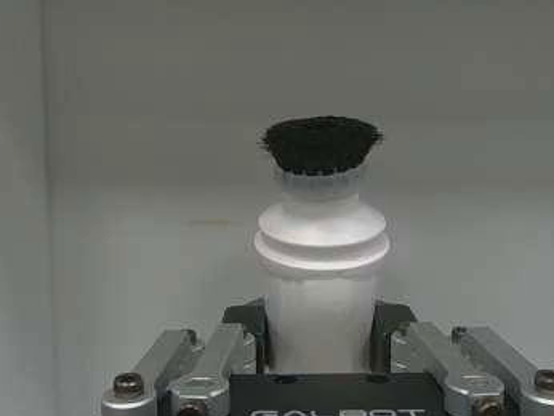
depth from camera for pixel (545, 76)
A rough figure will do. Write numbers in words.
Nine inches
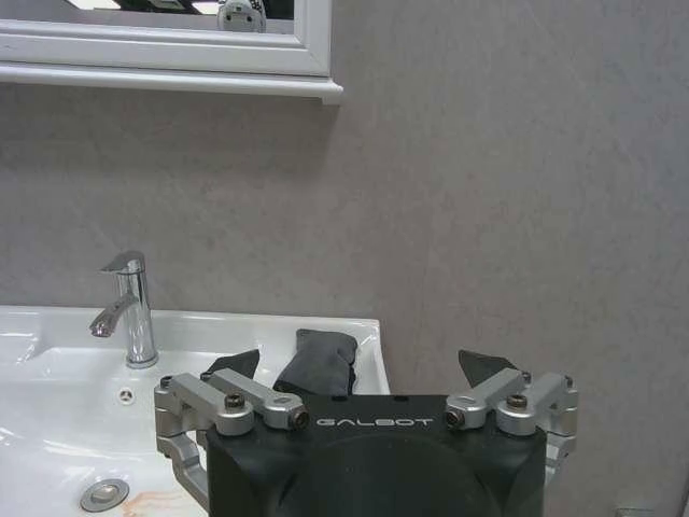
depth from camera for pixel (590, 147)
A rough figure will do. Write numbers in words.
Twenty-seven inches
